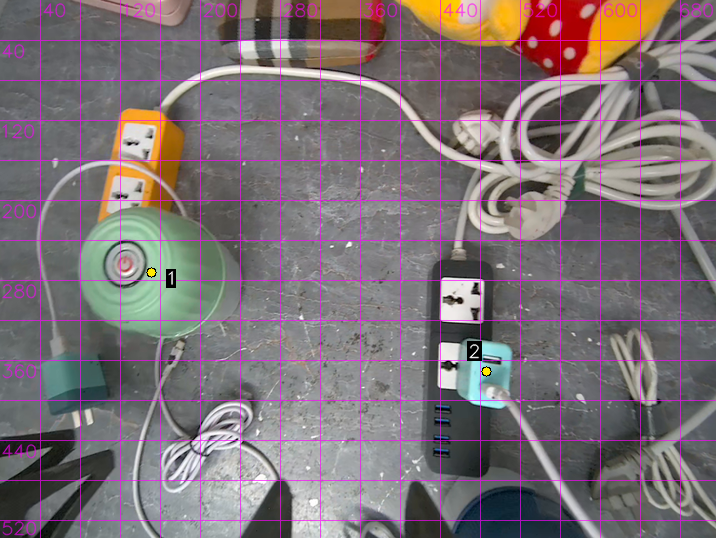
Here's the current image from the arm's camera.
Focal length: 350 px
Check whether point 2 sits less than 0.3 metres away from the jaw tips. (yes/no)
Yes.
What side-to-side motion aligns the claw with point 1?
0.13 metres left.
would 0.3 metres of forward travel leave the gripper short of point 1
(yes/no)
No.
